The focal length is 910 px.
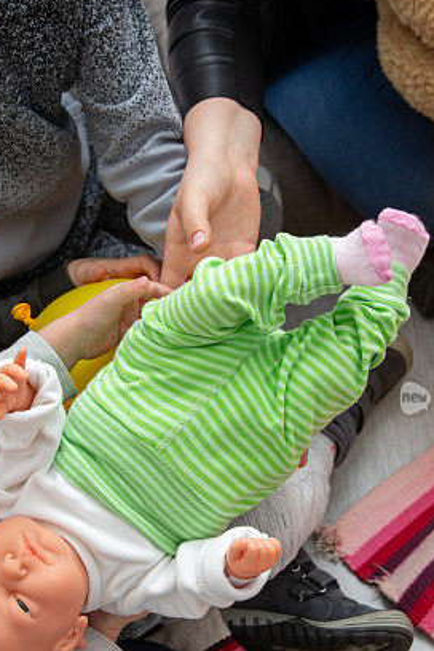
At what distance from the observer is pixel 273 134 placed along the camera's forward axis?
1.37m

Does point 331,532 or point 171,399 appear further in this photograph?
point 331,532

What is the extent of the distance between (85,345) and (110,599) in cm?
28

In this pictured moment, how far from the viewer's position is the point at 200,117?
1096 mm

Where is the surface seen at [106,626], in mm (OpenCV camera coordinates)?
(-115, 312, 921)

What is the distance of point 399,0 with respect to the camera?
3.42 feet

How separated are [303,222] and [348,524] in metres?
0.46

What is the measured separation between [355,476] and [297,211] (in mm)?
406

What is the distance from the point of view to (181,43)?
3.79 feet

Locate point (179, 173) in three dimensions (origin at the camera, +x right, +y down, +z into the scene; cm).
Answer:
(-4, -18, 109)

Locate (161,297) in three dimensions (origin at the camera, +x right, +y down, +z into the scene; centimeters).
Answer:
(-6, -3, 98)

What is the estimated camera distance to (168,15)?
119 centimetres

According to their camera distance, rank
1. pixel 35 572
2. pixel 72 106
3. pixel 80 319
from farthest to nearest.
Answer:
pixel 72 106
pixel 80 319
pixel 35 572

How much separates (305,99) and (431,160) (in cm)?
21

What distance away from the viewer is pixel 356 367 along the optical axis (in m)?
0.82

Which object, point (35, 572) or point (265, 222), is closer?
point (35, 572)

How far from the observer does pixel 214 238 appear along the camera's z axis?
1055 mm

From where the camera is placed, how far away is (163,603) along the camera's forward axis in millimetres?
866

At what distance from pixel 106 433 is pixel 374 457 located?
0.52m

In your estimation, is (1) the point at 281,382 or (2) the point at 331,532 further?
(2) the point at 331,532

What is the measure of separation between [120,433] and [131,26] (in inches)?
18.4

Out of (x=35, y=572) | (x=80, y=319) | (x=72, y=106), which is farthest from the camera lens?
(x=72, y=106)

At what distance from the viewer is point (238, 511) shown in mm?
892
